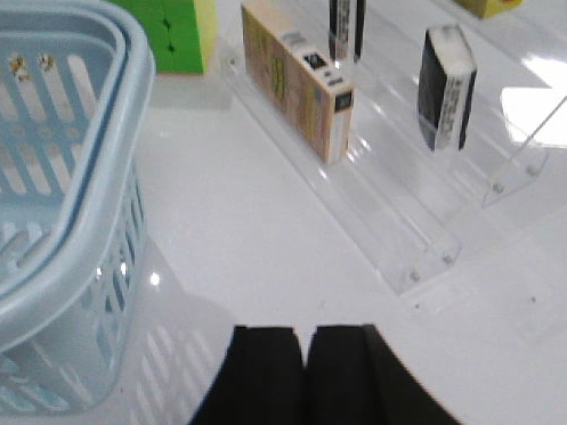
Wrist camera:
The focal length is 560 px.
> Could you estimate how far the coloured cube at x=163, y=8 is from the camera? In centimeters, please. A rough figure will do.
52 cm
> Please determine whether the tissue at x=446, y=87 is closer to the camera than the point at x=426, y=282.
Yes
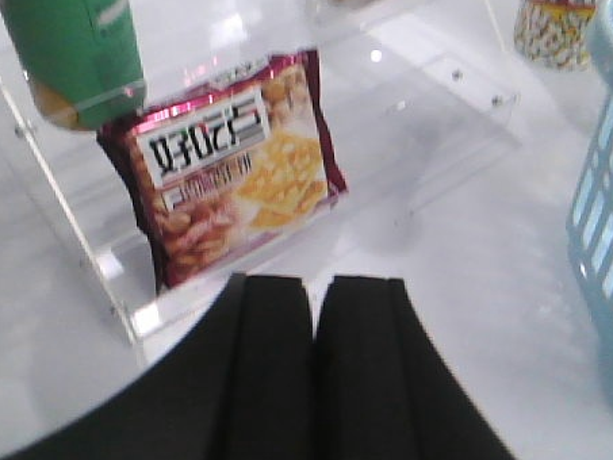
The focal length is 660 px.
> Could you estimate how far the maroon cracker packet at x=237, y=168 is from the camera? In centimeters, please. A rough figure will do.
40 cm
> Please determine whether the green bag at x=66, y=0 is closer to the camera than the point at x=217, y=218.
Yes
